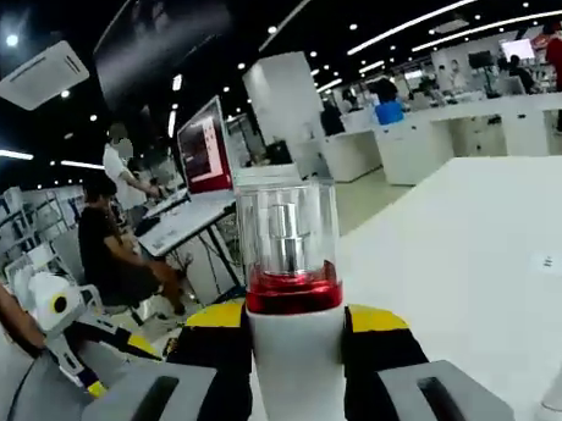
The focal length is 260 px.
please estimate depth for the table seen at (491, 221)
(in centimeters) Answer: Roughly 41.8 centimeters.
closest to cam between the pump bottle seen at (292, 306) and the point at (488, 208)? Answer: That's the pump bottle seen at (292, 306).
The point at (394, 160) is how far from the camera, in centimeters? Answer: 270.4 centimeters.
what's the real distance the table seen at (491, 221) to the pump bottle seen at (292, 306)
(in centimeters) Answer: About 55.4 centimeters apart.
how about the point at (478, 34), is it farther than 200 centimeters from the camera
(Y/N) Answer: Y
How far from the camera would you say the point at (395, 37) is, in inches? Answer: It's about 164.3 inches away.
